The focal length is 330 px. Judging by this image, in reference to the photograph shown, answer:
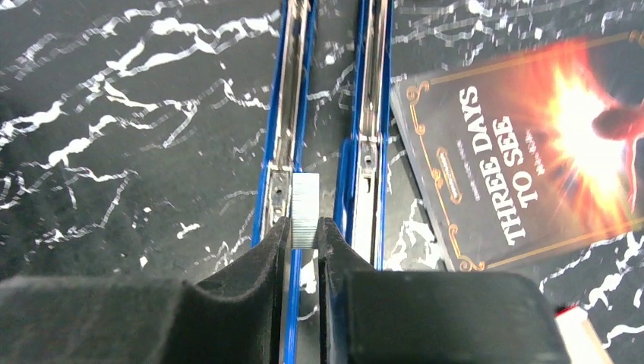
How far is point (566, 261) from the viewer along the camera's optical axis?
0.23 m

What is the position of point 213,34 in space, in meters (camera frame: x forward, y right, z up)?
(0.254, -0.085, 0.117)

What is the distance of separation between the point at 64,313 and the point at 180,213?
207mm

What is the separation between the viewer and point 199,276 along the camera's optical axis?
217 millimetres

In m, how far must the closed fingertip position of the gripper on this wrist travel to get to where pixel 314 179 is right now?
0.02

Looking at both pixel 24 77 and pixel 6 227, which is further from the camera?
pixel 24 77

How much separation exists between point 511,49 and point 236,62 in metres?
0.22

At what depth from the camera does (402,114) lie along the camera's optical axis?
22.9 centimetres

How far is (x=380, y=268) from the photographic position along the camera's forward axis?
20.5 centimetres

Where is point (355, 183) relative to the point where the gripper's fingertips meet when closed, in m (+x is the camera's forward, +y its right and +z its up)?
(0.054, 0.028, 0.019)

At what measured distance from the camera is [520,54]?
236 mm

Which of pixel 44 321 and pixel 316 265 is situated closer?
pixel 44 321

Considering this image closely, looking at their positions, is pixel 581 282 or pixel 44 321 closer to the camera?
pixel 44 321

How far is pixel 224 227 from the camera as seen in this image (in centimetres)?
22.4

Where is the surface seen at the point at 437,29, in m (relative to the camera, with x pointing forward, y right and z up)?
(0.263, 0.093, 0.126)

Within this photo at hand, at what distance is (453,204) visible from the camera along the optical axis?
22.3 centimetres

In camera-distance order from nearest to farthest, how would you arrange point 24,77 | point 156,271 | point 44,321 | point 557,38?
point 44,321
point 156,271
point 24,77
point 557,38

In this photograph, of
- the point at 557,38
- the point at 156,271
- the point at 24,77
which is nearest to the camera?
the point at 156,271

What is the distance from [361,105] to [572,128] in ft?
0.51

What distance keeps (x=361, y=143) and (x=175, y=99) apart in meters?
0.14

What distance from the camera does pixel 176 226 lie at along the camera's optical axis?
8.77 inches

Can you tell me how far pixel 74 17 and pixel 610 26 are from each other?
0.43 metres

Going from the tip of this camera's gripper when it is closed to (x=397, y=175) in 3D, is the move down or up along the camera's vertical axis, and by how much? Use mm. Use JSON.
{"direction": "up", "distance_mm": 25}

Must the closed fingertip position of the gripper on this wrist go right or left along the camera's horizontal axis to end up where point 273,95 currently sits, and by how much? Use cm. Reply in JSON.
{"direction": "left", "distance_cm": 2.4}

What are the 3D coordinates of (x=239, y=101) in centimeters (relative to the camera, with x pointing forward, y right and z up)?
(24.3, -6.1, 6.2)

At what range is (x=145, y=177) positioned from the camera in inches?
9.02

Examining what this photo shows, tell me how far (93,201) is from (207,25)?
15.6 cm
